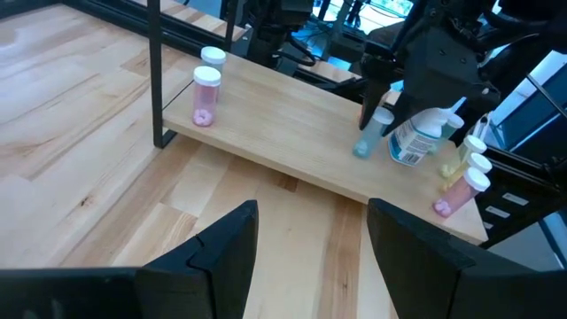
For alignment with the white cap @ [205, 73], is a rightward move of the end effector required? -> no
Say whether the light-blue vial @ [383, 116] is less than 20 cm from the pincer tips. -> no
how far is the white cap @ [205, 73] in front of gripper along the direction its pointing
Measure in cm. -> 19.8 cm
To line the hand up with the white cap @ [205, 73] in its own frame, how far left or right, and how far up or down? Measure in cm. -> left by 9.0 cm, up by 4.1 cm
